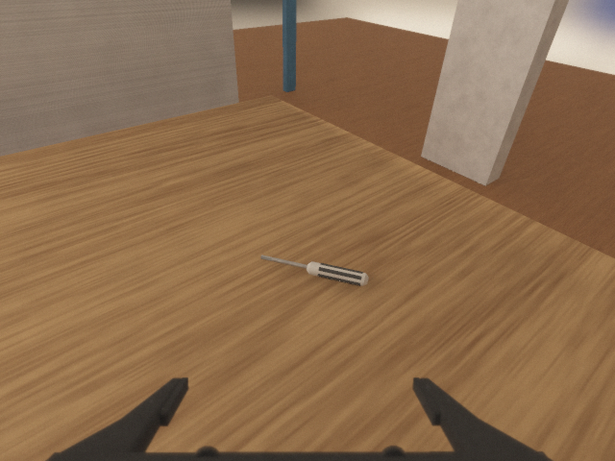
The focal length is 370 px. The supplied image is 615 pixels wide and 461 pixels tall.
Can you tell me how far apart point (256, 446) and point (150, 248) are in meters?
0.191

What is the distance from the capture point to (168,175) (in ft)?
1.375

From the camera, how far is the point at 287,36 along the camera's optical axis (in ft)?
8.619

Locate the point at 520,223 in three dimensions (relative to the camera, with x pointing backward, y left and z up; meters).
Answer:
(-0.367, -0.208, 0.007)

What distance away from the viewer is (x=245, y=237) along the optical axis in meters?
0.336

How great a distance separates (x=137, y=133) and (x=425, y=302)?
0.430 meters

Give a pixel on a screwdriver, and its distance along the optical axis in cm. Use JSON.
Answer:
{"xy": [327, 271], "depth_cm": 29.1}

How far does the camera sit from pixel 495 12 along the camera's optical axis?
1.520 m

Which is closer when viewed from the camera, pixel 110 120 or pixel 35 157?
pixel 35 157

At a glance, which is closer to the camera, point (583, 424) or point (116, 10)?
point (583, 424)

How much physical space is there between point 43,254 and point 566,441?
0.389 meters

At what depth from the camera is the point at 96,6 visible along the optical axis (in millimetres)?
538

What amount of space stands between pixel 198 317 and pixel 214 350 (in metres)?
0.031

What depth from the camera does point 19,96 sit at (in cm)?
53.3

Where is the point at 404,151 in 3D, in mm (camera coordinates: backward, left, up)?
(-2119, -546, 448)

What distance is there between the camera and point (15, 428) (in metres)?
0.202

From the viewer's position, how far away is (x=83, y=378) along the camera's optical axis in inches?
8.89

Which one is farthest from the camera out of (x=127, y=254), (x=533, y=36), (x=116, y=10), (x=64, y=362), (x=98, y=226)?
(x=533, y=36)
